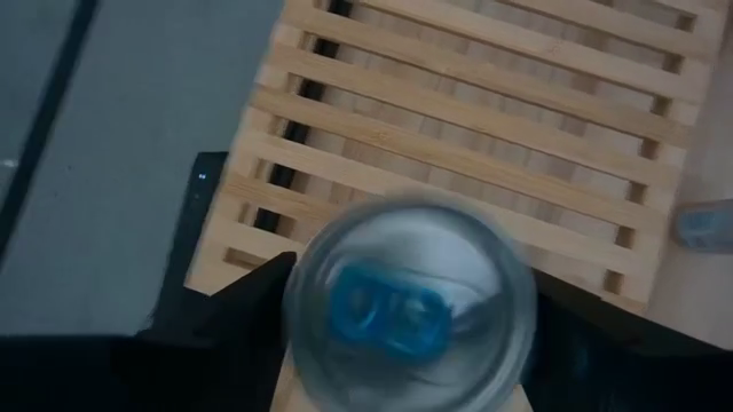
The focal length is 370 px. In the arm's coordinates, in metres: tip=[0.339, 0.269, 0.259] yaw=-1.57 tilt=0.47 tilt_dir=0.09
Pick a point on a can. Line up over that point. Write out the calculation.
Can: pixel (410, 299)
Where the gripper would land: (403, 274)
Offset right in the image ≈ 0.000 m
Offset up in the image ≈ -0.003 m
Image right, in the arm's axes = (cos(yaw), sin(yaw)) = (cos(-1.57), sin(-1.57)) = (0.001, -1.000)
Image up, in the arm's axes = (-sin(yaw), cos(yaw)) = (1.000, 0.001)
Move = offset right × image right + offset up × image up = 0.000 × (0.001, -1.000) + (-0.003) × (1.000, 0.001) = (-0.003, 0.000) m
New position = tip + move = (0.339, 0.269) + (-0.003, 0.000) = (0.336, 0.269) m
Distance to move = √((-0.003)² + 0.000²) = 0.003 m
Lined up before moving (within 0.02 m)? 0.003 < 0.02, so yes
